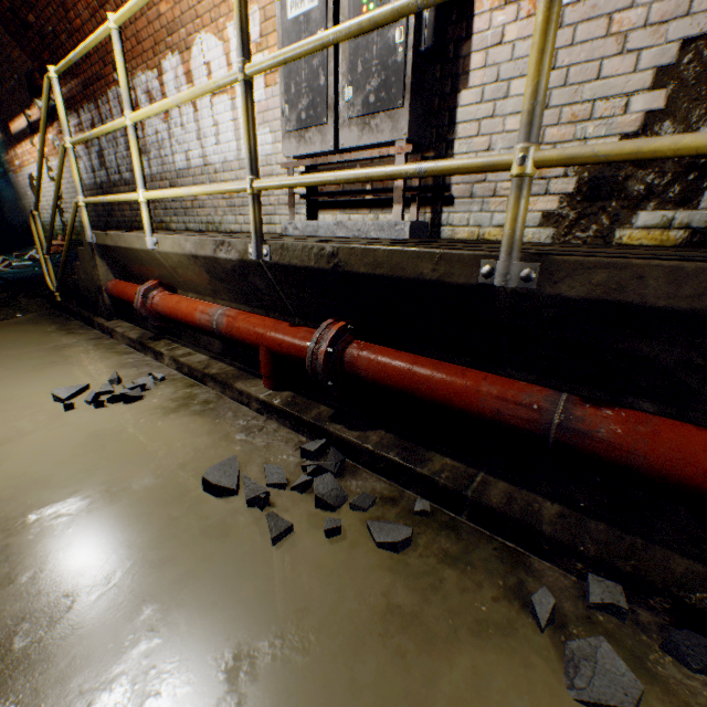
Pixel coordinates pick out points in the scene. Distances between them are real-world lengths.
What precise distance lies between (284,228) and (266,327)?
1.57 m

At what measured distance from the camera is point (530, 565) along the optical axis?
119 centimetres

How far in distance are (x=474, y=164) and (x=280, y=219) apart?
9.72 ft

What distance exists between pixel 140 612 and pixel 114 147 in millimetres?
6815

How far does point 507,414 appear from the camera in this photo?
4.04ft

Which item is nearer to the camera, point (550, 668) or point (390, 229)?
point (550, 668)

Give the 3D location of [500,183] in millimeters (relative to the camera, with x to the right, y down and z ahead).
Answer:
(962, -1106, 2307)

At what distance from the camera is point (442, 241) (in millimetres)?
2115

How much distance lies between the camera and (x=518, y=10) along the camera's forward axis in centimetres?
201

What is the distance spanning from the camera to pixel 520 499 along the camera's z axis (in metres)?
1.30

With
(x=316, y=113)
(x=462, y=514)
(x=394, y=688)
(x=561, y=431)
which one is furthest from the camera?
(x=316, y=113)

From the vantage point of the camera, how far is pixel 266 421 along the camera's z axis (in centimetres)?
204

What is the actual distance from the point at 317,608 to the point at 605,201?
241cm

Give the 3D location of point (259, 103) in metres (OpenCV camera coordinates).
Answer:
(-0.92, -2.43, 3.43)

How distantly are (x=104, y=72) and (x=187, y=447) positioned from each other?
6.14m

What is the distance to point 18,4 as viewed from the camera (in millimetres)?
5188

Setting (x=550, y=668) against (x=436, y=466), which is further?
(x=436, y=466)

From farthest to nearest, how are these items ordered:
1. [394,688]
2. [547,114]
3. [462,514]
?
[547,114], [462,514], [394,688]

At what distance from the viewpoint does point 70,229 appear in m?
3.57

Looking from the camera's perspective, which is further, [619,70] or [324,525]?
[619,70]

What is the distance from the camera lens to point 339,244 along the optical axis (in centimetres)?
151

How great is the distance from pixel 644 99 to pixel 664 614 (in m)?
2.24

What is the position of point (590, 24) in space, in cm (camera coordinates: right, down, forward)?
(124, -172, 185)
